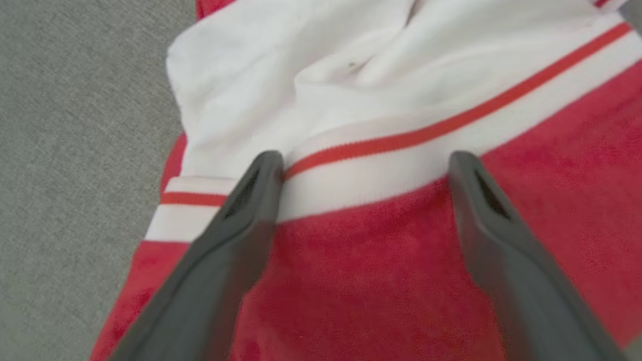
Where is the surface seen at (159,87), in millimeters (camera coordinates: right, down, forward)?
(-64, -37, 168)

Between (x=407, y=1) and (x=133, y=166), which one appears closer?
(x=407, y=1)

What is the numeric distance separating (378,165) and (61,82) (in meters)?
0.149

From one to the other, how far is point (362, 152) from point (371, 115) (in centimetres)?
1.1

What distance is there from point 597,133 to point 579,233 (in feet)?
0.086

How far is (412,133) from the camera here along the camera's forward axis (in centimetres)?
10.2

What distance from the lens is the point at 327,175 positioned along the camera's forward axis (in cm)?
9.9

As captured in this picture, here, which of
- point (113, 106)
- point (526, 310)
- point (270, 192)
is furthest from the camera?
point (113, 106)

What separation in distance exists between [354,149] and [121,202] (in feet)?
0.392

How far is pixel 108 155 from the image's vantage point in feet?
0.576

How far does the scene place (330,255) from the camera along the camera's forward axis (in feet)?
0.338

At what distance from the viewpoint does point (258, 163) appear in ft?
0.328

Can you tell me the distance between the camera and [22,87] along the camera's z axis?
0.595 ft

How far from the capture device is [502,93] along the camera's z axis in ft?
0.344

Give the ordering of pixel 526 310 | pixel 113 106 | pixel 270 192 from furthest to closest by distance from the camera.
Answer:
pixel 113 106 > pixel 270 192 > pixel 526 310

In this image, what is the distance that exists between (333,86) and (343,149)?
0.067 ft

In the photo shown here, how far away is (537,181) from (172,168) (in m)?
0.111

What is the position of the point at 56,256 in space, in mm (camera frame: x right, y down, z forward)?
(-112, 32, 188)

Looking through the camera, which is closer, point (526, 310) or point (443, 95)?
point (526, 310)

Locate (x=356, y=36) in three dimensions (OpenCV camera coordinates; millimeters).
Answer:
(10, -40, 113)

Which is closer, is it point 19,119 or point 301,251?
point 301,251

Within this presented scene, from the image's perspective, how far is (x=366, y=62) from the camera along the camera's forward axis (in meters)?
0.112

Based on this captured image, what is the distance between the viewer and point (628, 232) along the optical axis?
0.328 ft
